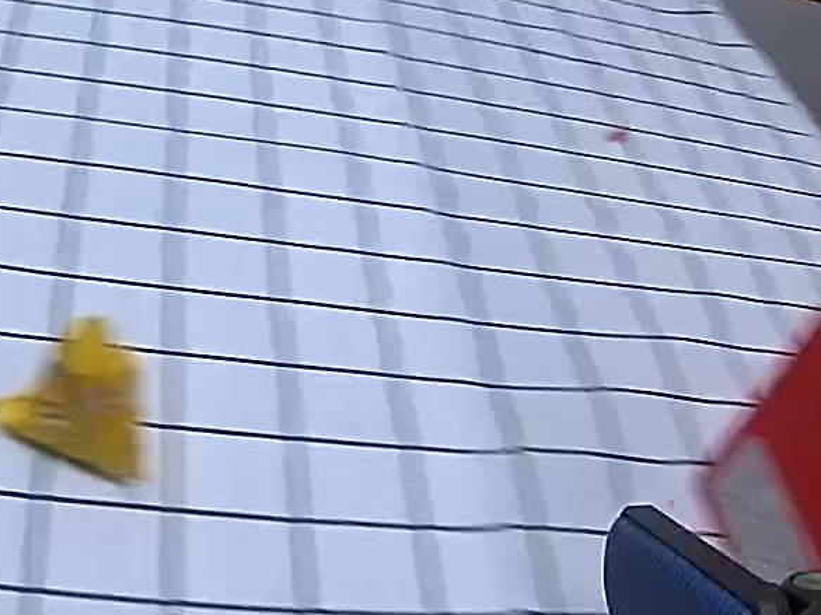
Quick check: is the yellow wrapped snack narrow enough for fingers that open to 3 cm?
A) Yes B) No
B
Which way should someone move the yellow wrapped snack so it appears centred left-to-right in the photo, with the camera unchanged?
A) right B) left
A
